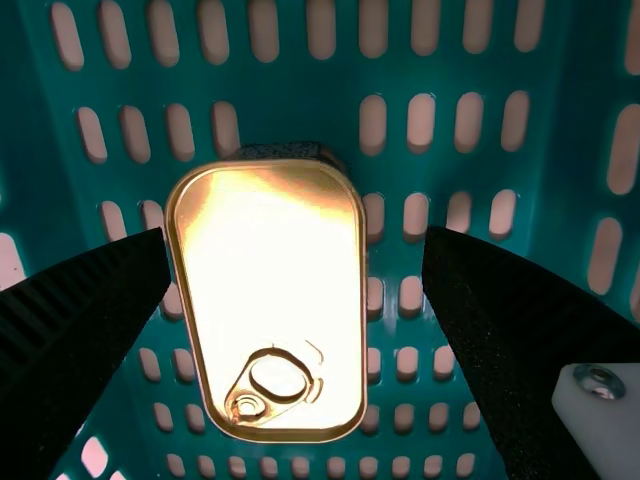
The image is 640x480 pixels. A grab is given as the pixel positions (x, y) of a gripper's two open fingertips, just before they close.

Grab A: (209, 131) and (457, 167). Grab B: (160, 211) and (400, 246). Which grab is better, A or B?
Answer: B

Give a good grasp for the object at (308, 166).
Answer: [[178, 302], [401, 275]]

